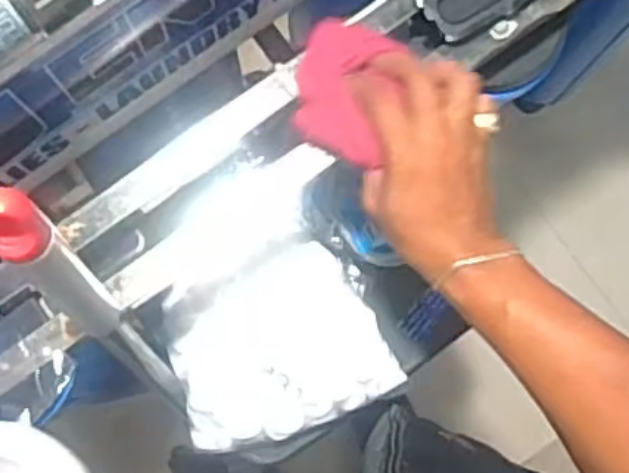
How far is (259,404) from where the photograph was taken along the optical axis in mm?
762

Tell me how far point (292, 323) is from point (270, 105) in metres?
0.221

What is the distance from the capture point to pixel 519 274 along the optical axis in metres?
0.560

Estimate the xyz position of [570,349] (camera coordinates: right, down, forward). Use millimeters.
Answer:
(159, 72, 525)

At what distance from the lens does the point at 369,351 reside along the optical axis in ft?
2.647

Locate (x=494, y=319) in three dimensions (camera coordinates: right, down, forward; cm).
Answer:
(11.8, 5.6, 55.5)

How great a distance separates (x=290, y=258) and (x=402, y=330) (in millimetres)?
145

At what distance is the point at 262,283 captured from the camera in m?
0.762

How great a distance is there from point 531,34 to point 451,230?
19.9 centimetres

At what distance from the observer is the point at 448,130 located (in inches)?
22.75

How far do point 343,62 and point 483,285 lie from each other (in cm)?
18.5

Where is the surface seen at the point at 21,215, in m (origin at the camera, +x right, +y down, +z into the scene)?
(-0.138, -0.009, 0.387)

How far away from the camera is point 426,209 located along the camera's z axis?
0.576 meters

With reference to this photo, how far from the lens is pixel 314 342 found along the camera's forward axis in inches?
30.58

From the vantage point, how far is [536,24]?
2.205ft

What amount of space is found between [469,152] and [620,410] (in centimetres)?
19.6

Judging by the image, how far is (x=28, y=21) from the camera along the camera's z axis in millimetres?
420

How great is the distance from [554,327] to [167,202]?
308 millimetres
